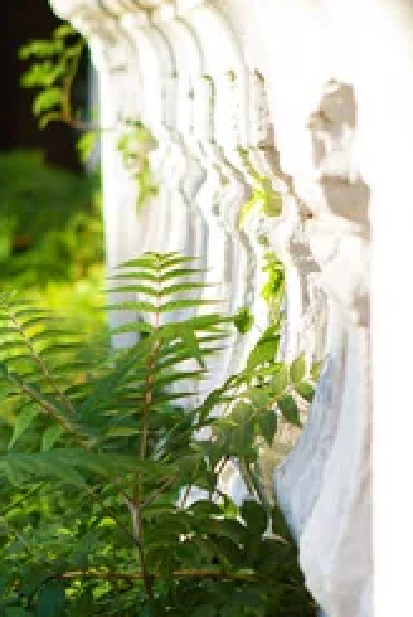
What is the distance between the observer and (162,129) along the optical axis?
4044 millimetres

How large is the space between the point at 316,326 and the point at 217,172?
34.3 inches

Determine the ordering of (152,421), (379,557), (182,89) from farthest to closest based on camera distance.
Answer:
1. (182,89)
2. (152,421)
3. (379,557)

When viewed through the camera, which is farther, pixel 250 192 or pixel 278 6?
pixel 250 192

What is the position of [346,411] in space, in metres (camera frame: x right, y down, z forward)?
(0.14, 0.10, 1.94)

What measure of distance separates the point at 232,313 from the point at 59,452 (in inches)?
34.0

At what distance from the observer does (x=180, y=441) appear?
8.53 ft

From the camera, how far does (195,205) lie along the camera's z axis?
3712 millimetres

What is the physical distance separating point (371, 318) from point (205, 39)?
1.38 metres

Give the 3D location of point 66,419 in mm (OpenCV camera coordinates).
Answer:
(-190, 151, 2638)

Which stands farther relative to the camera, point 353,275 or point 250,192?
point 250,192

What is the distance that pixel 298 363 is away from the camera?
243cm

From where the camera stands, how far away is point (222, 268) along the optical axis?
333cm

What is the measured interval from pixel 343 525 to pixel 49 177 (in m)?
7.08

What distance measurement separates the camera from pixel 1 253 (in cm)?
742

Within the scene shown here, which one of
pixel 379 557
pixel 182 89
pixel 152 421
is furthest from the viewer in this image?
pixel 182 89

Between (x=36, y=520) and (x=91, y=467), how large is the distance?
84cm

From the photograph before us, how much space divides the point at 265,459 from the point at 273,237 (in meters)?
0.31

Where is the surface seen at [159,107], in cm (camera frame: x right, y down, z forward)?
(-10, -42, 401)

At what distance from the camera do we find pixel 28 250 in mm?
7724

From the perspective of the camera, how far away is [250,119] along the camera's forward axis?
8.71ft

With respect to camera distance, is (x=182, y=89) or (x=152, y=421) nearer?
(x=152, y=421)

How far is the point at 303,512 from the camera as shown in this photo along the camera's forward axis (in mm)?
2111
